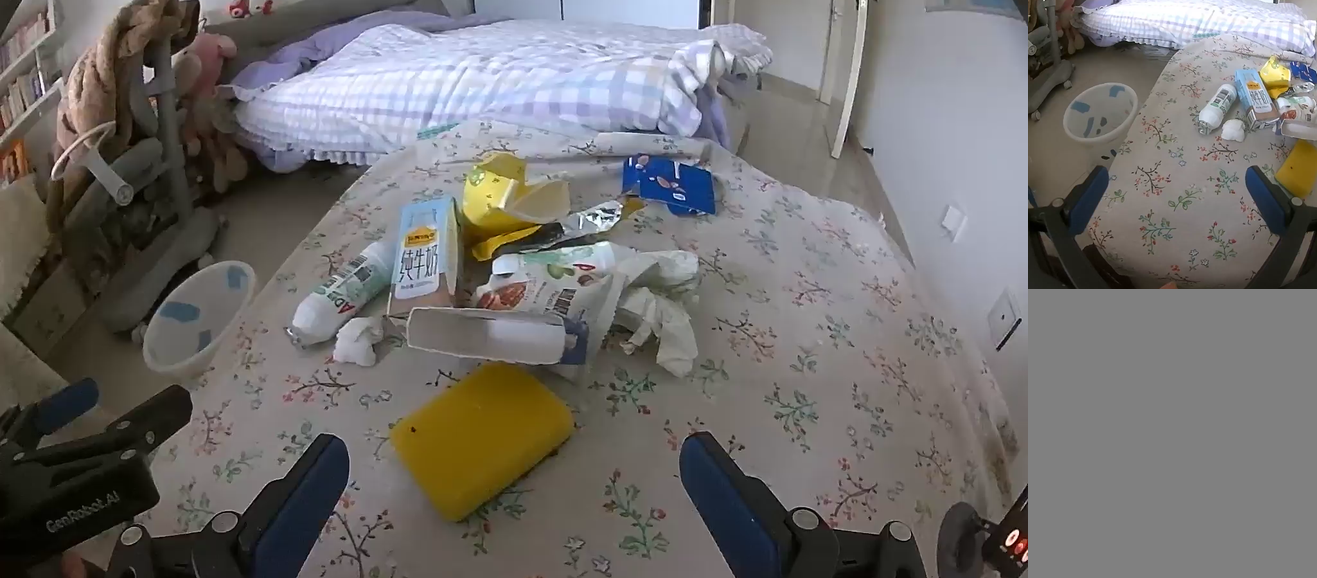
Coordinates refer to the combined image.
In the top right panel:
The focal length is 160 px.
Is the breadth of the bottle at (1216,107) smaller than 2 inches? Return a boolean. Answer: True
